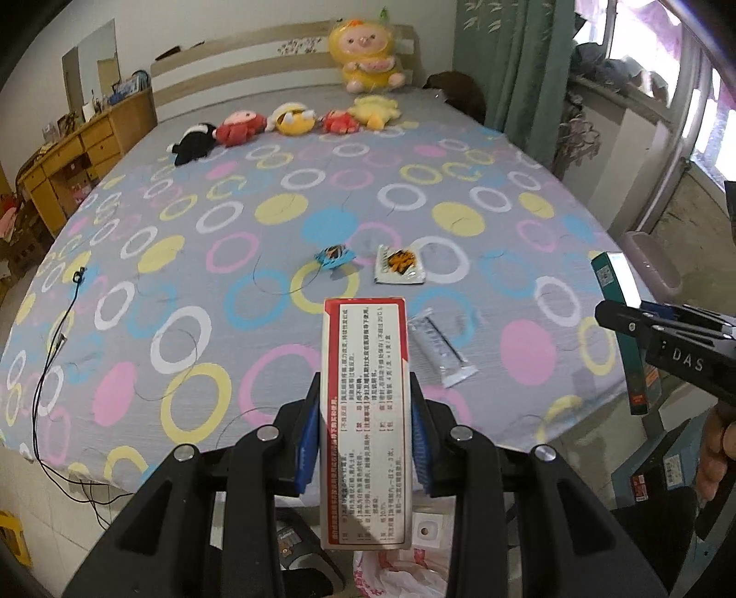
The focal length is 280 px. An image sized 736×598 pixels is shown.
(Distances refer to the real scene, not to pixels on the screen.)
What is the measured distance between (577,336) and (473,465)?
432 millimetres

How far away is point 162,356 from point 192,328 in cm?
6.2

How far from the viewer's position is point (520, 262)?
453 mm

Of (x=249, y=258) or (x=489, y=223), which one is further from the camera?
(x=489, y=223)

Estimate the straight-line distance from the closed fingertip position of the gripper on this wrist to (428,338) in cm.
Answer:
22.4

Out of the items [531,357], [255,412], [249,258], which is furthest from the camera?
[249,258]

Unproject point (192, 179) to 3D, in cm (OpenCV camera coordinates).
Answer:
(-49.8, -37.7, 64.4)

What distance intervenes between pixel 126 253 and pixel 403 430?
2.238ft

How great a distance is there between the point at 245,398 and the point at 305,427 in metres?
0.260

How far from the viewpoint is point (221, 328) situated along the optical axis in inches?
13.98

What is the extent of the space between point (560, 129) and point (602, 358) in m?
1.121

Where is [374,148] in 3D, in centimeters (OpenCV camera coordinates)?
(2.7, -46.4, 72.3)

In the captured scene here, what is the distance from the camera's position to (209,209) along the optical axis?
53.6cm

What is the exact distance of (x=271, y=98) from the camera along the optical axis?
124.5cm

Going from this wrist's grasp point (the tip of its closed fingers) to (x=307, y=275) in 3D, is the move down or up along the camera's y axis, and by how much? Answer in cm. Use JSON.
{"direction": "up", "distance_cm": 8.6}

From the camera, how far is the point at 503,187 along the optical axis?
2.031ft

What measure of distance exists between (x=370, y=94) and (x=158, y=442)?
166.6 cm

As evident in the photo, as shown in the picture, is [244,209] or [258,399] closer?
[258,399]

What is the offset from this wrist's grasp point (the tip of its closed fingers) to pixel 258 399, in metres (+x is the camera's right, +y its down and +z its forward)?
(-0.122, 0.069, 0.168)

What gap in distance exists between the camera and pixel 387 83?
3.961 feet

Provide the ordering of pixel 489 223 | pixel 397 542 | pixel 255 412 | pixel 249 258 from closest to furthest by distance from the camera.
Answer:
1. pixel 397 542
2. pixel 255 412
3. pixel 249 258
4. pixel 489 223

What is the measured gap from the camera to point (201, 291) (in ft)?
1.290

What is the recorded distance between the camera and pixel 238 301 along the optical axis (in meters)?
0.385

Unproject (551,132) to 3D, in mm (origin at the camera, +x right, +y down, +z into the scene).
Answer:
(806, -764, 840)

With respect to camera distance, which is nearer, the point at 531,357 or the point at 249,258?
the point at 531,357

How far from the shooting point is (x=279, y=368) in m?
0.325

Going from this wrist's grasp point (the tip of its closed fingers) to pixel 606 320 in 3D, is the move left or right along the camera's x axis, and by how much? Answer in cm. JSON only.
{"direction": "right", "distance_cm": 16.6}
